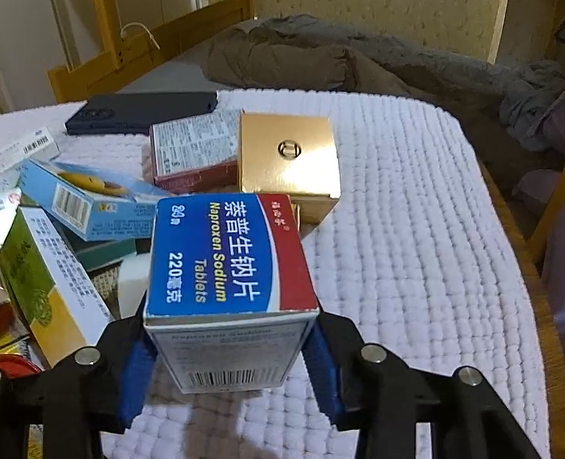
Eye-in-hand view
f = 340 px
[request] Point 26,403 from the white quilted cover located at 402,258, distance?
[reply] 21cm.
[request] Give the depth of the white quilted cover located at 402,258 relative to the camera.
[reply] 21cm.
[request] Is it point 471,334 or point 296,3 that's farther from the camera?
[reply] Point 296,3.
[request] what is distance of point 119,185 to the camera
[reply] 18cm.
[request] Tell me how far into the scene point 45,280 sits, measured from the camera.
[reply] 13cm.
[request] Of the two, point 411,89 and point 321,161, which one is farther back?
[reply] Point 411,89.
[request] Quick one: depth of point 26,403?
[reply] 5cm.
